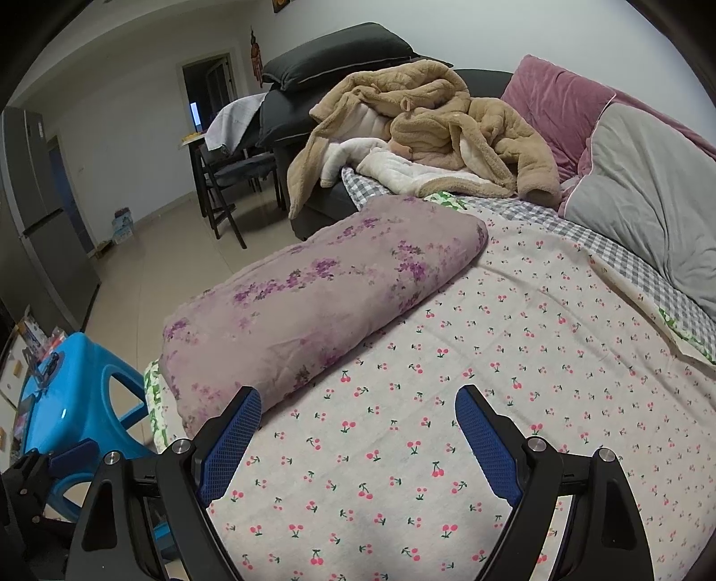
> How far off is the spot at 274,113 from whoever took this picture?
Maybe 0.798 metres.
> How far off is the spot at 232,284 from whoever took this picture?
Maybe 0.424 metres.
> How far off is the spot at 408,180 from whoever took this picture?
Maybe 0.683 metres.
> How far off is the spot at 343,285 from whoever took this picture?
Maybe 0.356 metres.
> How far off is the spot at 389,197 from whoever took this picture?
Maybe 0.579 metres.
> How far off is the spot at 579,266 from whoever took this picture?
Maybe 0.359 metres.
